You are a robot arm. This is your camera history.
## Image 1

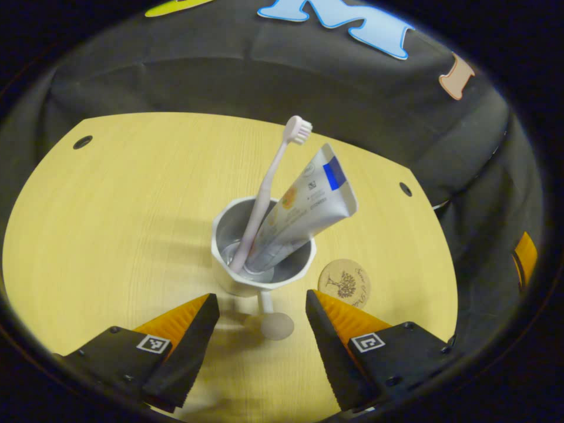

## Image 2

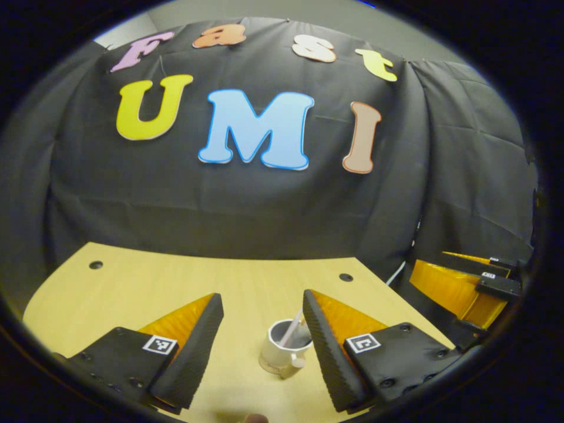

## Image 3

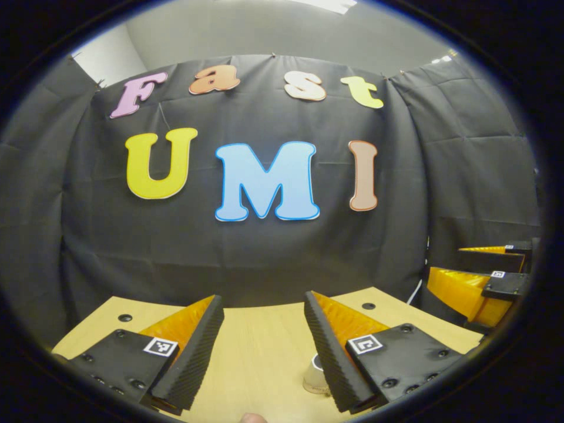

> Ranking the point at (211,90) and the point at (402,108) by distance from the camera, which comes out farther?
the point at (402,108)
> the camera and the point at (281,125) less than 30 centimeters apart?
nope
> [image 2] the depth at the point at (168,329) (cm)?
6.6 centimeters
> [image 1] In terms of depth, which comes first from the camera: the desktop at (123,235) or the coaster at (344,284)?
the desktop
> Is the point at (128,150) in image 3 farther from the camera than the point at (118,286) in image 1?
yep
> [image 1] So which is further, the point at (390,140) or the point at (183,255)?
the point at (390,140)
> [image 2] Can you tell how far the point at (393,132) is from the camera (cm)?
56.8 centimeters
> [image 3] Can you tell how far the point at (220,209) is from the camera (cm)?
51.4 centimeters
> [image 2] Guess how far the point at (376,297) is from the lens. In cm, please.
51.6 centimeters
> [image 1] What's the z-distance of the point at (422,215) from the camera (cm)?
49.0 centimeters
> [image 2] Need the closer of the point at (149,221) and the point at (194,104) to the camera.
the point at (194,104)
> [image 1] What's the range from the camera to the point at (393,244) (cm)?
35.6 centimeters
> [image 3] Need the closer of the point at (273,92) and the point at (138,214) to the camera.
the point at (138,214)
